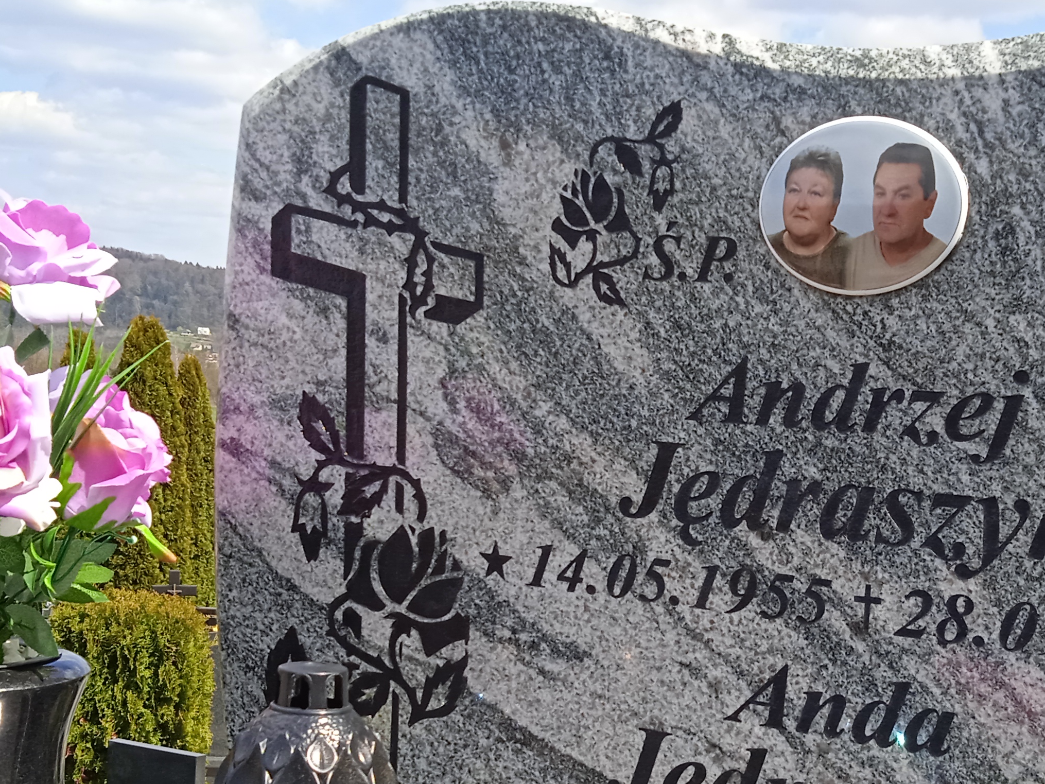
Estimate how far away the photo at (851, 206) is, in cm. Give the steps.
Opposite edges: (759, 206), (968, 206)
Actual size ~ 12.6 cm
Size in the image = 968 - 759 = 209 px
Focal length ~ 1730 px
Depth = focal length * actual size / size in the image = 1730 * 12.6 / 209 = 104.3 cm
